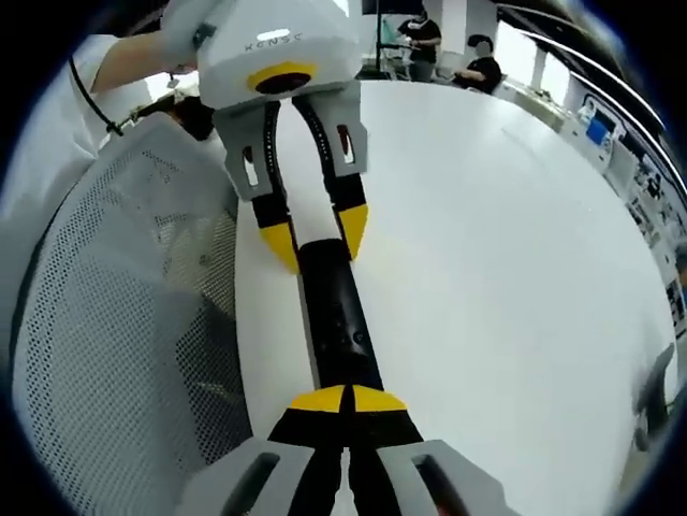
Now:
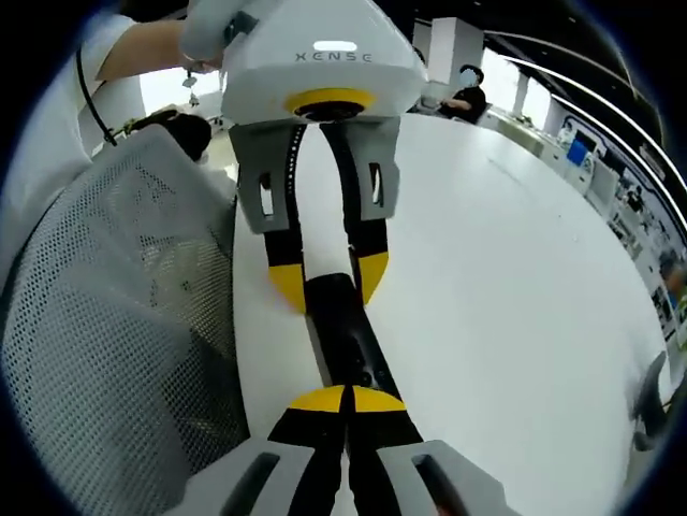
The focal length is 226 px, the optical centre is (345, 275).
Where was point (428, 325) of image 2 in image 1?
[419, 289]
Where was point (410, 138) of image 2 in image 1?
[421, 106]
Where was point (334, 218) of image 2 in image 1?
hidden
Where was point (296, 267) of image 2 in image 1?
[283, 226]
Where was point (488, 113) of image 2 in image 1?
[505, 85]
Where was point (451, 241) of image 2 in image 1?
[451, 207]
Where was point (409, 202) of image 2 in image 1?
[411, 169]
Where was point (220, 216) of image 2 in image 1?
[226, 189]
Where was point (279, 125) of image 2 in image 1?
[253, 104]
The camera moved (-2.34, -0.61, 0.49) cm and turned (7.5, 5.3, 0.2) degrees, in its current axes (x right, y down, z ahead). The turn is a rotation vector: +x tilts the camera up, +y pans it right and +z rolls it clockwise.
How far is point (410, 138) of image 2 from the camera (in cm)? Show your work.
Match in image 1: (421, 106)
Lens distortion: too large to triangulate
Depth ≈ 45.1 cm
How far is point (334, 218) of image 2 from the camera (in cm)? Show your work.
Match in image 1: hidden, so can't triangulate
Depth ≈ 23.6 cm
